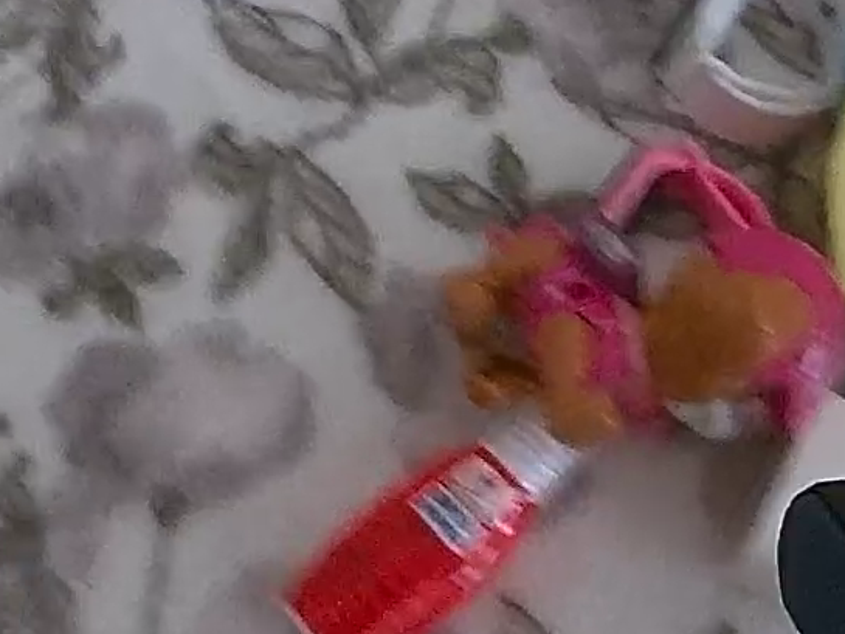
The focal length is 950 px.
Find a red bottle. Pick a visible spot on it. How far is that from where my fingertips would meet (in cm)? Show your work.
Where the fingertips would meet: pixel (369, 461), depth: about 13.1 cm
Red bottle: pixel (431, 540), depth: about 18.3 cm
Forward = object depth - fingertip depth = 18.3 - 13.1 = 5.2 cm
Right of the fingertips: about 1.2 cm
Down from the fingertips: about 3.1 cm
Straight-line distance = sqrt(forward^2 + right^2 + down^2) = sqrt(5.2^2 + 1.2^2 + 3.1^2) = 6.2 cm
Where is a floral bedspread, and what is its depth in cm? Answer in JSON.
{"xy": [17, 70], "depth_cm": 28.4}
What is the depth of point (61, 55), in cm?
28.4
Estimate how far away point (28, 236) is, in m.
0.254
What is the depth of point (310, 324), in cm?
23.0
